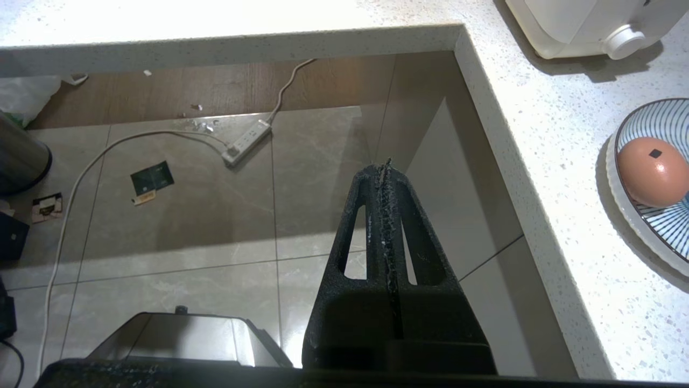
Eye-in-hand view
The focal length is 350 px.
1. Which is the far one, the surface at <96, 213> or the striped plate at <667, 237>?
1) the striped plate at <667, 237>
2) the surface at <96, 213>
2
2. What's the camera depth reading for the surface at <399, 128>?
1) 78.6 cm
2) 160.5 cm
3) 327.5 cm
1
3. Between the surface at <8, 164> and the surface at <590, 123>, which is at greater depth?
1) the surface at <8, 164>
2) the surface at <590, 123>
1
